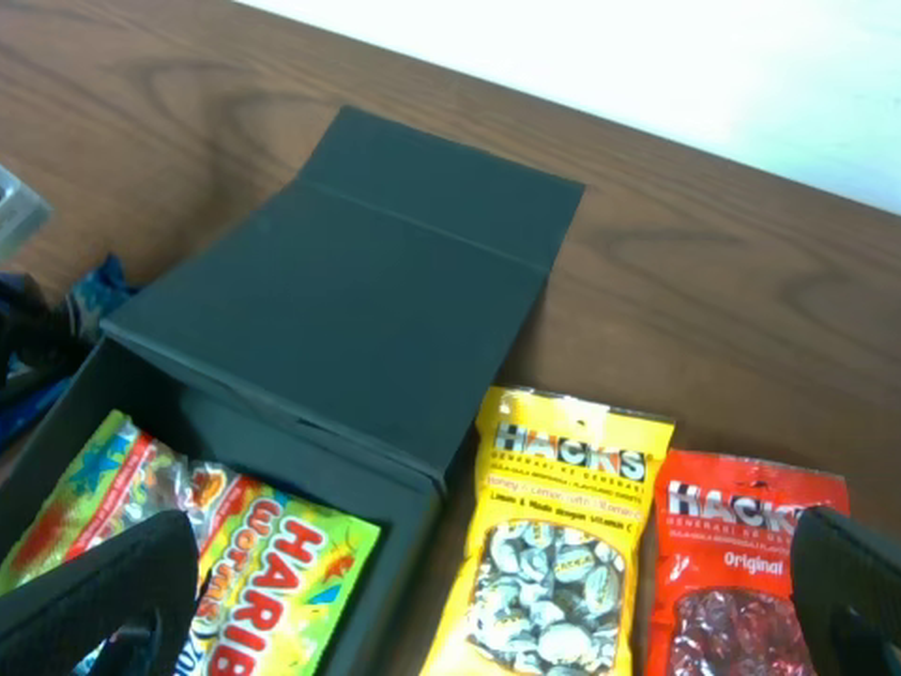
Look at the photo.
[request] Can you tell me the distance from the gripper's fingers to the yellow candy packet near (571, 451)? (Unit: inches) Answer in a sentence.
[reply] The yellow candy packet near (571, 451) is located 10.5 in from the end effector's fingertips.
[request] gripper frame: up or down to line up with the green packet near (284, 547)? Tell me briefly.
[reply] The gripper should go down.
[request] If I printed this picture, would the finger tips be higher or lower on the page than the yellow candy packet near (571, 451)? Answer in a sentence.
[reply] In the picture, the finger tips appear lower than the yellow candy packet near (571, 451).
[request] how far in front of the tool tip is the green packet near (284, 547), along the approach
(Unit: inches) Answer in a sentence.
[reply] Projected onto the approach axis, the distance from the fingertips to the green packet near (284, 547) comes to 7.3 in.
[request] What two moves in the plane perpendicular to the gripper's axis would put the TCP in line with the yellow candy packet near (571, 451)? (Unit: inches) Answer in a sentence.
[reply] It's 1.9 in to the right and 5.4 in down in the gripper's frame.
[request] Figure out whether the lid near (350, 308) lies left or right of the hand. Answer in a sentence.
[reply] To line up with the lid near (350, 308), the gripper must shift left.
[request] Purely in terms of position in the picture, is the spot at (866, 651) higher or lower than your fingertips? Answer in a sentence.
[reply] The spot at (866, 651) is lower in the picture.
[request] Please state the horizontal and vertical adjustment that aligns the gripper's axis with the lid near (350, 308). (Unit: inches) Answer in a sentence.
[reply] Move the gripper 3.2 in to the left and 2.5 in down.
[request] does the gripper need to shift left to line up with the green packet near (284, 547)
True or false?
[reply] True
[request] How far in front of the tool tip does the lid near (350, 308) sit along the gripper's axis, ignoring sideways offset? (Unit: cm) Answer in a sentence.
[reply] Measured along the approach axis, the fingertips are short of the lid near (350, 308) by 26.2 cm.
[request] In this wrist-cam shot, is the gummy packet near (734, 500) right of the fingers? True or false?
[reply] True
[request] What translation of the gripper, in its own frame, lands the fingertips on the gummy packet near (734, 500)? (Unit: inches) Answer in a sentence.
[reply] It's 5.5 in to the right, 6.1 in down and 7.9 in forward in the gripper's frame.
